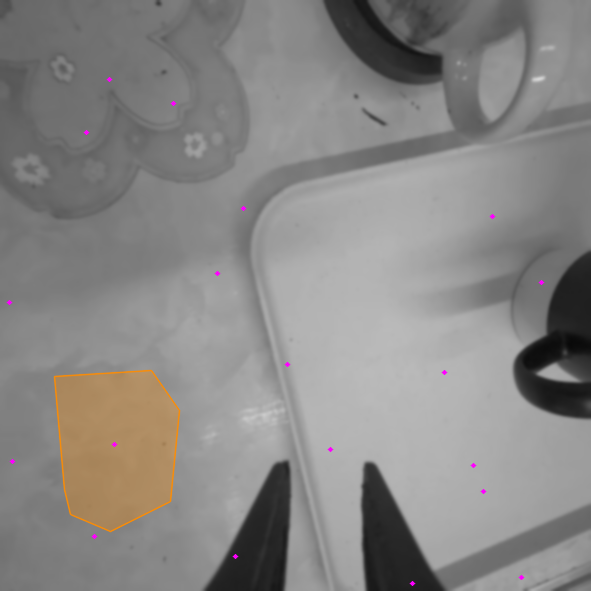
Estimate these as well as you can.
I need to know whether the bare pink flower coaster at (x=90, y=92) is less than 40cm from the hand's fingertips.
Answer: Yes.
